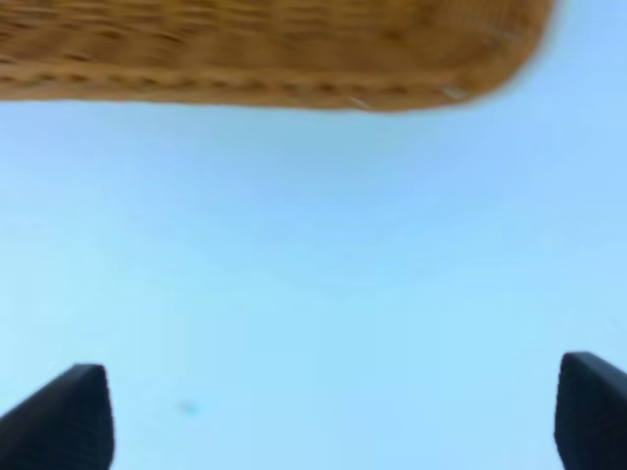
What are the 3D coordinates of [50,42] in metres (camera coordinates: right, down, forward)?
(-0.107, -0.078, 0.244)

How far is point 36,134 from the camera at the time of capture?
295 millimetres

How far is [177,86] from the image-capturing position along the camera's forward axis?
23.5 centimetres

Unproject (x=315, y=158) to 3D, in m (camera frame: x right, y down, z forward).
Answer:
(0.000, -0.040, 0.302)

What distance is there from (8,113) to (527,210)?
26.3 centimetres

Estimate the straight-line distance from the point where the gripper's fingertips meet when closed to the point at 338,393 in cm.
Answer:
20.6

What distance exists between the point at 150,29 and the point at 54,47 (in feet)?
0.13

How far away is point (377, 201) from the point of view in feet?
1.00

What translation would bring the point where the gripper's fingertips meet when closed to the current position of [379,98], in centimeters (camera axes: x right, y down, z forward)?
(2.3, -8.5, 11.9)

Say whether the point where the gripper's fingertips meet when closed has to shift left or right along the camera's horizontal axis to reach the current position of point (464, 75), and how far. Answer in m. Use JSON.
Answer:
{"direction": "right", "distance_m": 0.057}

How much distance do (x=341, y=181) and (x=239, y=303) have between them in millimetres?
82

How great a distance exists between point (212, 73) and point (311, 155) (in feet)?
0.26

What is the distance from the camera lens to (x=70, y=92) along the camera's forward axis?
0.23m

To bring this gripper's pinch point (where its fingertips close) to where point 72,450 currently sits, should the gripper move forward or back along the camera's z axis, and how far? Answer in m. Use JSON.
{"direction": "back", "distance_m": 0.023}

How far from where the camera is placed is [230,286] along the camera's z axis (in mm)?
309

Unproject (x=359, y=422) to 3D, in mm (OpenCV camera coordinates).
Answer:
(23, 100, 321)

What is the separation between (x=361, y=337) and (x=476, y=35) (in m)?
0.16

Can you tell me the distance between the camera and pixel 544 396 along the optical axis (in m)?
0.32

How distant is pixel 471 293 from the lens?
1.032 ft

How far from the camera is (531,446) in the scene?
0.33 metres

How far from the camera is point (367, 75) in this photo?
0.24 meters

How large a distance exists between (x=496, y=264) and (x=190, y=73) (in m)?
0.18
